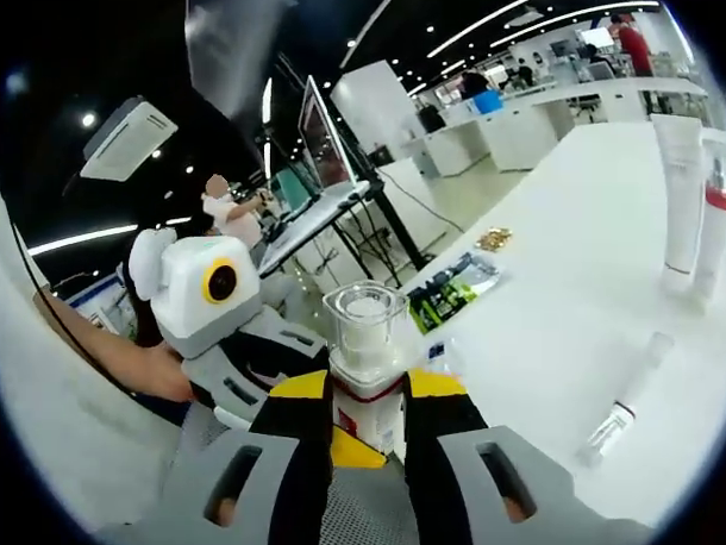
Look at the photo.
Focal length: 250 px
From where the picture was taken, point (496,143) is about 2311 mm away.
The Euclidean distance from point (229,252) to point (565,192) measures 571 mm.
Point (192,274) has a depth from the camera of 117 mm.
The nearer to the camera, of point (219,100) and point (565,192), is point (565,192).
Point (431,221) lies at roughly 2085 mm from the camera.
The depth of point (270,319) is 177 mm.
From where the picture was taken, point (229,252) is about 137 mm away.
